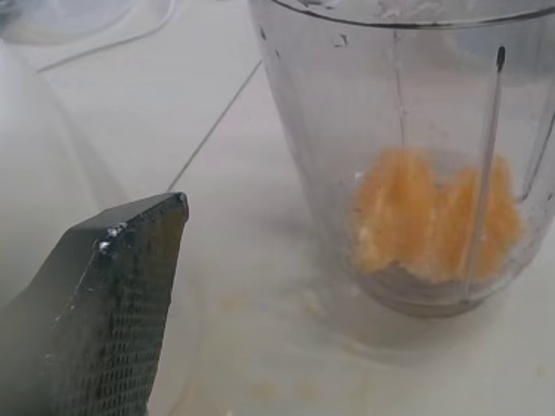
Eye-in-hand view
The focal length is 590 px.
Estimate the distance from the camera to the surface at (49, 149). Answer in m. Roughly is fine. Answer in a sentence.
From the viewpoint of this photo, the surface at (49, 149) is 0.18 m away.
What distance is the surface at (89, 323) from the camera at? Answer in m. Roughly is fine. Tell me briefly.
The depth at the surface at (89, 323) is 0.07 m.
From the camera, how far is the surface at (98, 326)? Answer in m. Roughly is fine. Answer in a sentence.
The camera sees the surface at (98, 326) at a depth of 0.07 m.
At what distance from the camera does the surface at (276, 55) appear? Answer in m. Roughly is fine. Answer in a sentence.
In this image, the depth of the surface at (276, 55) is roughly 0.16 m.
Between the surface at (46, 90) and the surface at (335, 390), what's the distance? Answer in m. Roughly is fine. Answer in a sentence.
The surface at (335, 390) lies at a distance from the surface at (46, 90) of about 0.16 m.
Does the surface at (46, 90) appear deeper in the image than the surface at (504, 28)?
Yes
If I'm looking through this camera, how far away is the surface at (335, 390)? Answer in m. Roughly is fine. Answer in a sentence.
The surface at (335, 390) lies at roughly 0.24 m from the camera.
